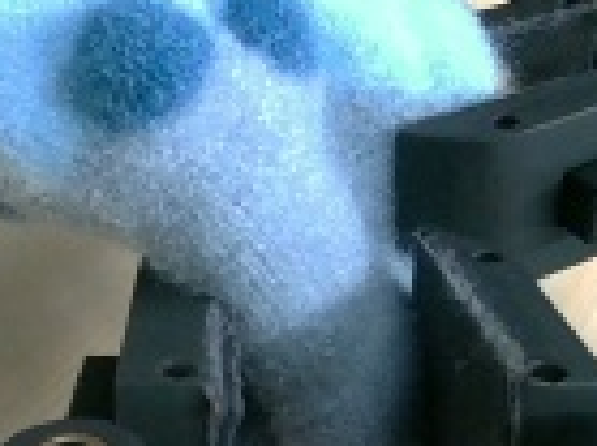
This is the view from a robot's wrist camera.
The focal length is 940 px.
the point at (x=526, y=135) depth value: 10 centimetres
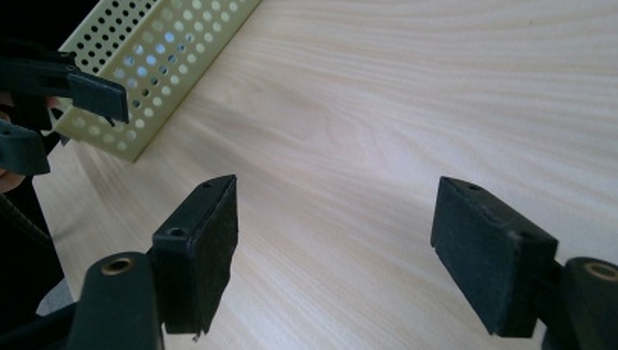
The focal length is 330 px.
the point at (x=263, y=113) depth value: 29 centimetres
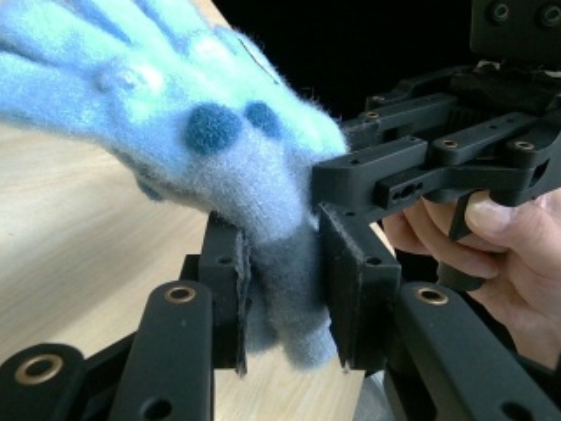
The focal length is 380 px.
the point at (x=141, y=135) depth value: 8 centimetres
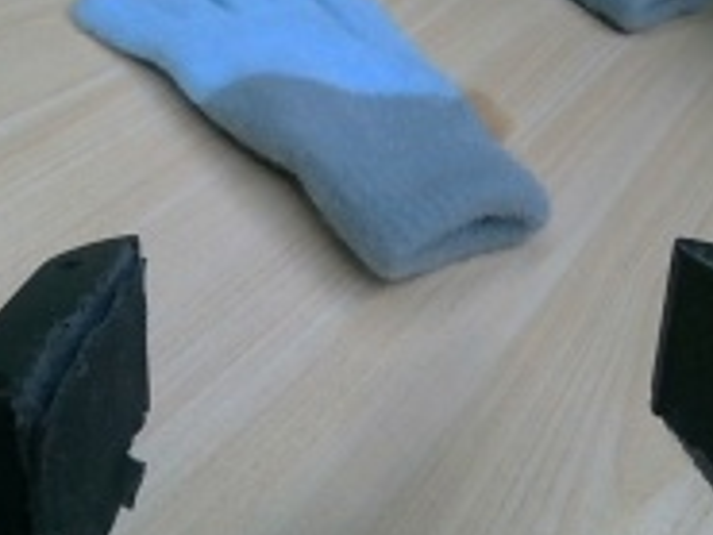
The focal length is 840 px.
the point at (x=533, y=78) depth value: 26 centimetres
